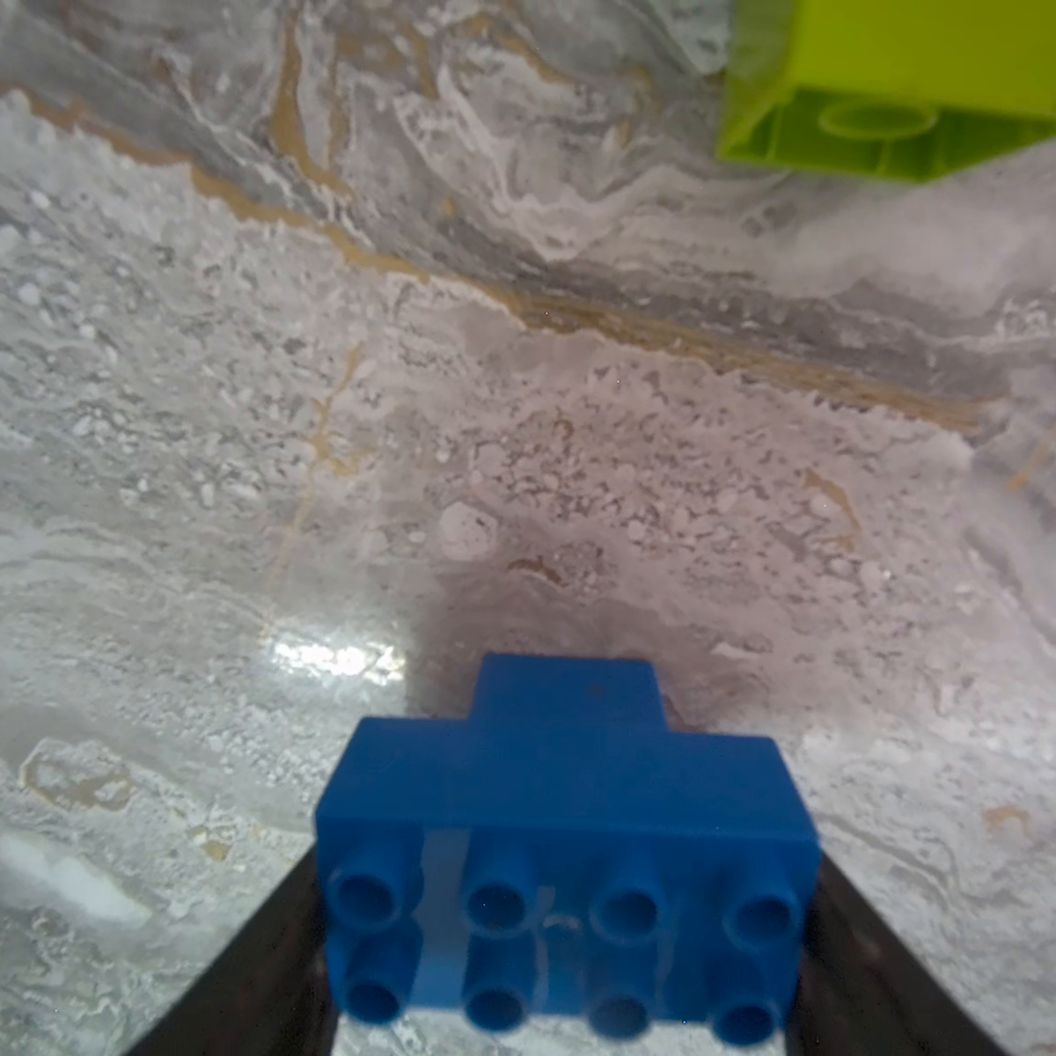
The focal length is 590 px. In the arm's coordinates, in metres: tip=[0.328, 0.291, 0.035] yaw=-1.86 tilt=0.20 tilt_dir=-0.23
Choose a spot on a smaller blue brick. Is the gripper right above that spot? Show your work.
Smaller blue brick: pixel (569, 696)
Spot straight below the gripper: (555, 854)
Error right in the picture ≈ 0.003 m
Error up in the picture ≈ 0.020 m
Picture right, in the arm's axes = (cos(yaw), sin(yaw)) = (cos(-1.86), sin(-1.86)) = (-0.285, -0.958)
Picture up, in the arm's axes = (-sin(yaw), cos(yaw)) = (0.958, -0.285)
Move = error right × picture right + error up × picture up = 0.003 × (-0.285, -0.958) + 0.020 × (0.958, -0.285) = (0.018, -0.009) m
Goal = tip + move = (0.328, 0.291) + (0.018, -0.009) = (0.346, 0.282) m
Distance to move = √(0.018² + (-0.009)²) = 0.02012 m
Lined up (within 0.02 m)? 0.02012 ≥ 0.02, so no
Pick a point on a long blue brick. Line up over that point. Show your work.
Long blue brick: pixel (565, 824)
Spot straight below the gripper: (555, 854)
Error right in the picture ≈ 0.001 m
Error up in the picture ≈ 0.020 m
Picture right, in the arm's axes = (cos(yaw), sin(yaw)) = (cos(-1.86), sin(-1.86)) = (-0.285, -0.958)
Picture up, in the arm's axes = (-sin(yaw), cos(yaw)) = (0.958, -0.285)
Move = error right × picture right + error up × picture up = 0.001 × (-0.285, -0.958) + 0.020 × (0.958, -0.285) = (0.019, -0.007) m
Goal = tip + move = (0.328, 0.291) + (0.019, -0.007) = (0.347, 0.284) m
Distance to move = √(0.019² + (-0.007)²) = 0.02025 m
Lined up before moving (within 0.02 m)? 0.02025 ≥ 0.02, so no
